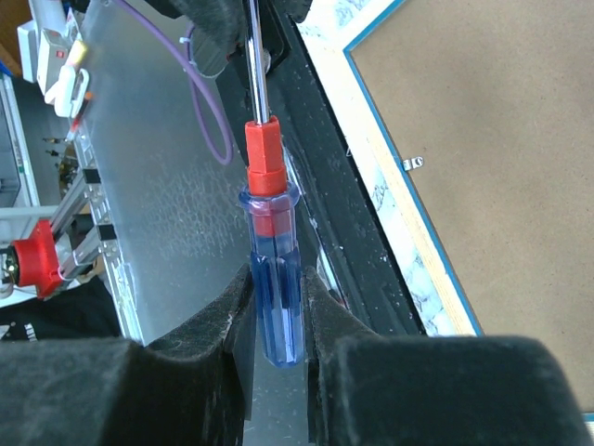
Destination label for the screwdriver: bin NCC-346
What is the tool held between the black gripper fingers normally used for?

Turning screws

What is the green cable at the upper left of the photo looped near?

The cable there is purple, not green; it loops near the tool's metal shaft.

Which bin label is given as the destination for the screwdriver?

NCC-346

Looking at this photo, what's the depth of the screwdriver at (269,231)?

123 millimeters

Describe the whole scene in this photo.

A black gripper holds a screwdriver with a translucent blue and red handle, its metal shaft pointing toward the top of the photo. To the right is a brown board in a frame with a blue edge and a white marbled border, and to the left is a grey surface with a purple cable. Various pieces of equipment, including a red part, are visible at the far left.

